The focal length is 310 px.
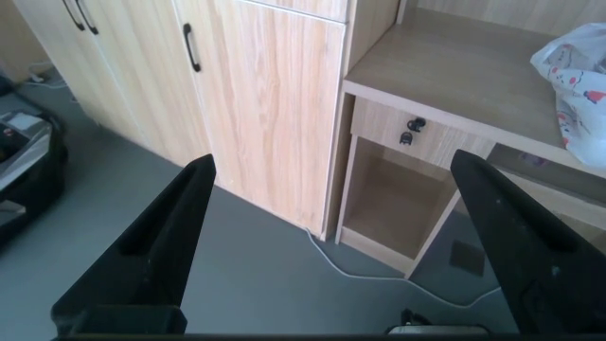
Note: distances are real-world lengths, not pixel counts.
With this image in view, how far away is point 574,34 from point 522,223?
0.692 m

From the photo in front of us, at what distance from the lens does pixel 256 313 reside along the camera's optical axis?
2.991 ft

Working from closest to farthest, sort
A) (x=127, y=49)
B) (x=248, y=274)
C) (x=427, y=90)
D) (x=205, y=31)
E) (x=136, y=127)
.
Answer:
(x=427, y=90)
(x=205, y=31)
(x=127, y=49)
(x=248, y=274)
(x=136, y=127)

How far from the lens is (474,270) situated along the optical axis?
979 mm

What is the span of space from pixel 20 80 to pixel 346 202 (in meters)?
1.740

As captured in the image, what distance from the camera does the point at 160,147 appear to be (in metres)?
1.139

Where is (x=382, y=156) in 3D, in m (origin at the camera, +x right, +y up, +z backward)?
(0.286, 0.070, -1.105)

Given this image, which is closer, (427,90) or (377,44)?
(427,90)

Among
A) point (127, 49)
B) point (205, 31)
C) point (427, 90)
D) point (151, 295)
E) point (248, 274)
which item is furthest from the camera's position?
point (248, 274)

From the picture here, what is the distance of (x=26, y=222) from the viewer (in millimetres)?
1068

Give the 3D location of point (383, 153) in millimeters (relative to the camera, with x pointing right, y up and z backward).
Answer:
(290, 79, -1095)

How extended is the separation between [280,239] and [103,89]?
2.602ft

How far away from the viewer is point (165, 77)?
849mm

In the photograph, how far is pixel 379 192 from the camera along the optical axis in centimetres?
104.4

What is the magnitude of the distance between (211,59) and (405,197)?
2.359 ft

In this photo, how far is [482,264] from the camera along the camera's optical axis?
990 millimetres

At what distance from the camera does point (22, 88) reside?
154.9 centimetres

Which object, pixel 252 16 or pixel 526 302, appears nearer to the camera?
pixel 526 302

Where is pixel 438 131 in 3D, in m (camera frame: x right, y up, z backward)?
(0.254, 0.084, -0.575)

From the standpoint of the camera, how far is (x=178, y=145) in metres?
1.058

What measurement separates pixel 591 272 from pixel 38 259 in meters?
1.338

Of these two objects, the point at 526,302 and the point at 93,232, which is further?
the point at 93,232

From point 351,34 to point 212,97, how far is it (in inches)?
16.31
